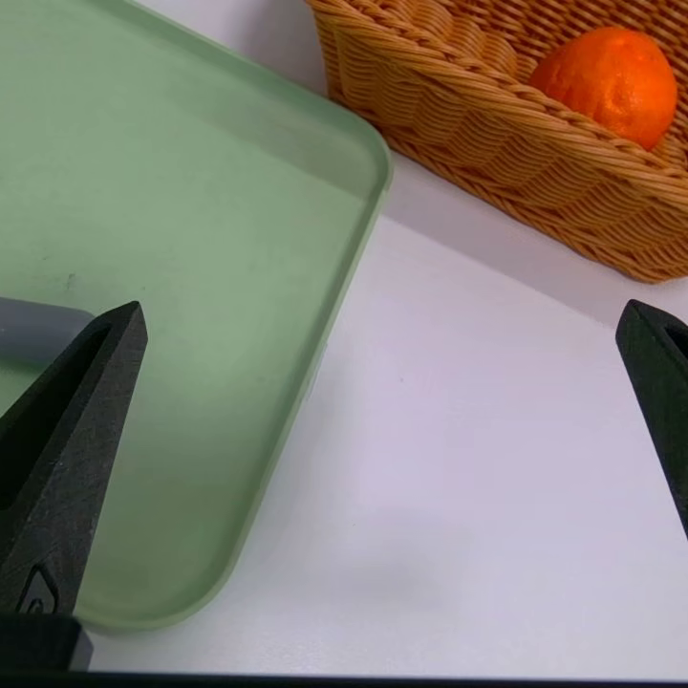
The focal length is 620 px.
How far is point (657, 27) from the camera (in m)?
0.374
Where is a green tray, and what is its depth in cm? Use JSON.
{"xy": [30, 149], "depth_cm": 28.0}
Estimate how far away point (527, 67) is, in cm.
39.5
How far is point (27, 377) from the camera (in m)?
0.238
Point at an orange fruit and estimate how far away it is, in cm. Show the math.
Location: (608, 73)
Edges: (562, 45), (676, 109)
Span in pixels = √((676 - 562)² + (109 - 45)²) = 131 px
Real span ≈ 6.4 cm
Distance from the camera = focal length × real span / span in pixels = 620 × 6.4 / 131 = 30.3 cm
